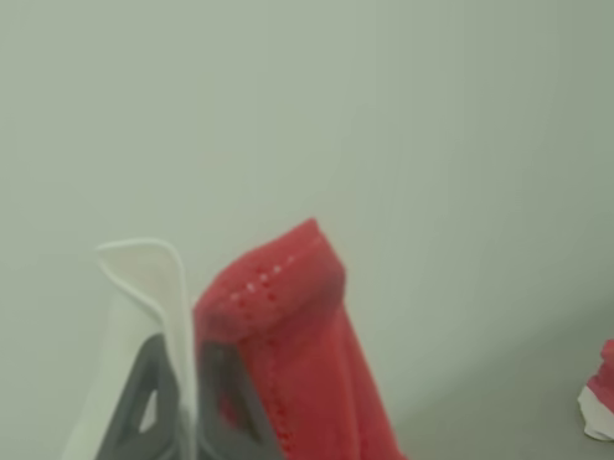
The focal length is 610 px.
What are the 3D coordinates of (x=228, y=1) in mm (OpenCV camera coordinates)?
(-83, -242, 671)

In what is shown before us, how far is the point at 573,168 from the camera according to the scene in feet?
3.70

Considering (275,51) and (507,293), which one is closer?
(275,51)

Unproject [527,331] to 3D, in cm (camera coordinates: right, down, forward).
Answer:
(37.2, 17.4, 108.6)

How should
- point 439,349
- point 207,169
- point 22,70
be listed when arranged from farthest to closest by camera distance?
point 439,349 → point 207,169 → point 22,70

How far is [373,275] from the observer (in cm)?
85.8

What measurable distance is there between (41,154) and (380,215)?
460 mm

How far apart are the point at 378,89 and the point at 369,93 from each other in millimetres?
17

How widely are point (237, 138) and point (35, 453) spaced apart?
15.91 inches

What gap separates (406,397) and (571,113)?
0.55 m

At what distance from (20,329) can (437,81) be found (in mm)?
629

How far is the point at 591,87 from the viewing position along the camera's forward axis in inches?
44.28

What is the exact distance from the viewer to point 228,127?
2.254 feet

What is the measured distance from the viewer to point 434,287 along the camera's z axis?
36.95 inches

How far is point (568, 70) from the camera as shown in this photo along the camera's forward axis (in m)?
1.07

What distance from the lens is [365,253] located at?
2.771ft

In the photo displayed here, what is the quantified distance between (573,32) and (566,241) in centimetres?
33.9

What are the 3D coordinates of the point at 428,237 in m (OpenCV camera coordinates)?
(0.173, 0.012, 0.917)

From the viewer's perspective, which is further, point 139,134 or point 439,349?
point 439,349

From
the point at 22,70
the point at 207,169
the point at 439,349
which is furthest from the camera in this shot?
the point at 439,349

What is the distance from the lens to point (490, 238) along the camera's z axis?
100.4cm

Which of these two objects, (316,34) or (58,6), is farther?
(316,34)

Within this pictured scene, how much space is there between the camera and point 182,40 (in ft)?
2.10
